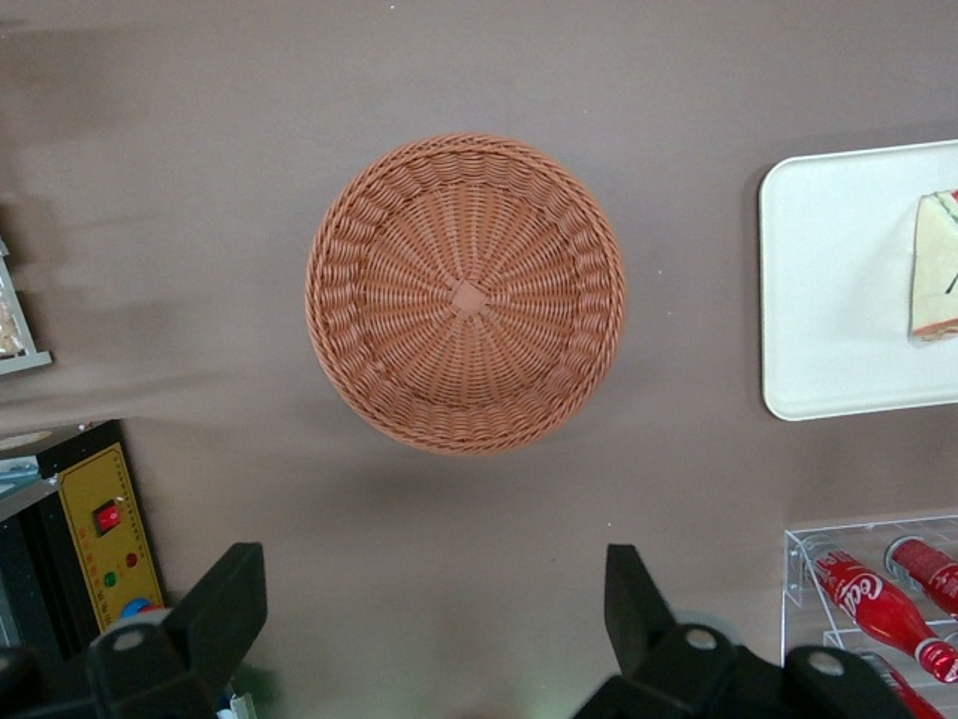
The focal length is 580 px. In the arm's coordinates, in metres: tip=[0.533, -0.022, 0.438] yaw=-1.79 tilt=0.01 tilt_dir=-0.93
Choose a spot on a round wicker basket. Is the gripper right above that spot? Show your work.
Round wicker basket: pixel (467, 283)
Where the gripper would land: (465, 353)
Offset right in the picture: about 0.004 m
Offset up in the picture: about 0.069 m
Picture right, in the arm's axes = (cos(yaw), sin(yaw)) = (cos(-1.79), sin(-1.79)) = (-0.217, -0.976)
Picture up, in the arm's axes = (-sin(yaw), cos(yaw)) = (0.976, -0.217)
Move = offset right * picture right + offset up * picture up = 0.004 * (-0.217, -0.976) + 0.069 * (0.976, -0.217) = (0.066, -0.019) m
New position = tip + move = (0.533, -0.022) + (0.066, -0.019) = (0.599, -0.041) m
Length of the move = sqrt(0.066^2 + (-0.019)^2) = 0.069 m
Lined up (within 0.02 m)? 0.069 >= 0.02, so no
